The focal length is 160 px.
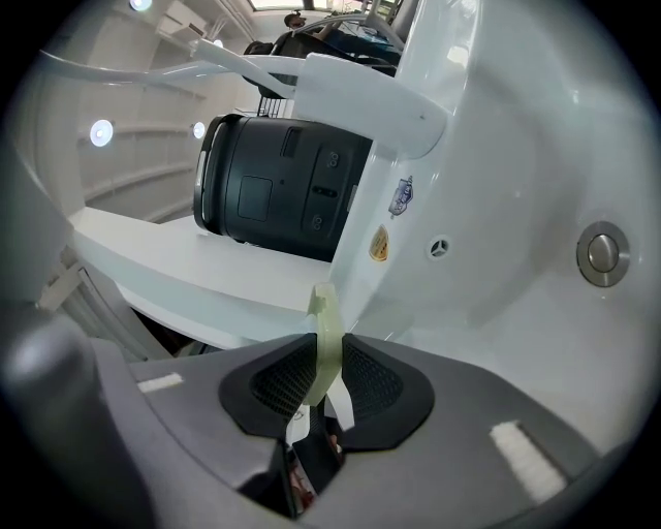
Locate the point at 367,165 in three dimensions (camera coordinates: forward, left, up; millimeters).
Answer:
(171, -44, 116)

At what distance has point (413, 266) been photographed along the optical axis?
0.133 m

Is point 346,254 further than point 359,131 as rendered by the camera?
Yes

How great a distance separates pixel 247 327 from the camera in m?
0.411

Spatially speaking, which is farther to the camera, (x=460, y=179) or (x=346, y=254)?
(x=346, y=254)

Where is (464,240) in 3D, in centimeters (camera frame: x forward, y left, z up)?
(10.9, -11.3, 1.8)

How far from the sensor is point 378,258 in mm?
163

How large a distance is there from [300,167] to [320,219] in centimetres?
19.6

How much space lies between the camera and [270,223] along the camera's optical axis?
553 millimetres

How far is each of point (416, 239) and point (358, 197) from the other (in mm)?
99

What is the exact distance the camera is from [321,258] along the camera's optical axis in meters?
0.614

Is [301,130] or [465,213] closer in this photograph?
[465,213]

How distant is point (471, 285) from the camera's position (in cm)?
12.3

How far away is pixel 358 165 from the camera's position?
1.622 ft

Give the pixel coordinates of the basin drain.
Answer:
(602, 253)

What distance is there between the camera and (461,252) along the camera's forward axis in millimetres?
114

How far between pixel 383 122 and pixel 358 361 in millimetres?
169

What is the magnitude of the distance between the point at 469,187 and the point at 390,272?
99 mm

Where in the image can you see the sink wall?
(496,155)
